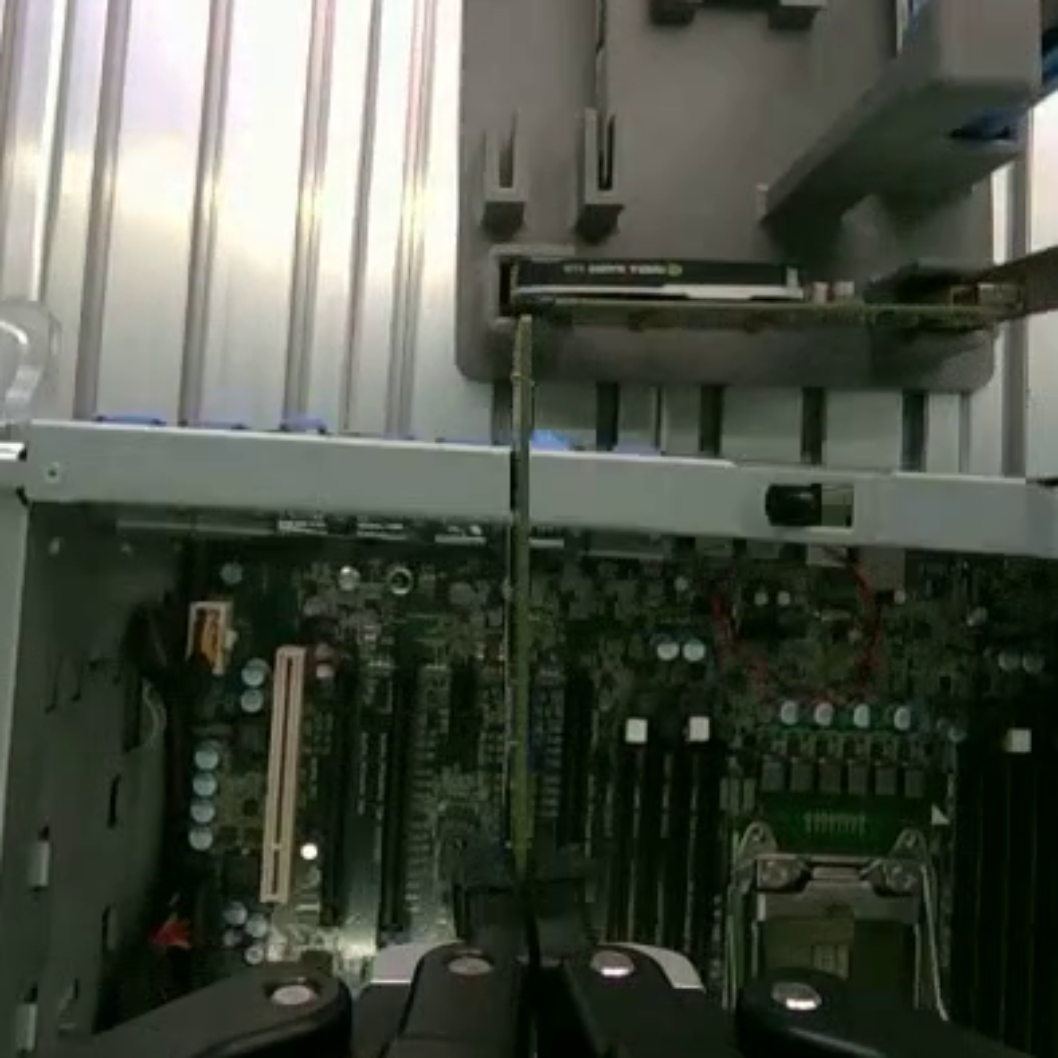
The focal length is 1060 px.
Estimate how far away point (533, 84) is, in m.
0.405
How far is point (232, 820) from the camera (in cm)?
37.0
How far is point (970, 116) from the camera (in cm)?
29.3
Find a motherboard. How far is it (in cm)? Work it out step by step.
Position in the image: (755, 726)
Edge pixels: (170, 756), (959, 775)
Apparent size = √((959 - 170)² + (775 - 756)²) = 789 px
Actual size ≈ 28.2 cm
Distance from the camera = focal length · actual size / apparent size = 1060 · 28.2 / 789 = 37.9 cm
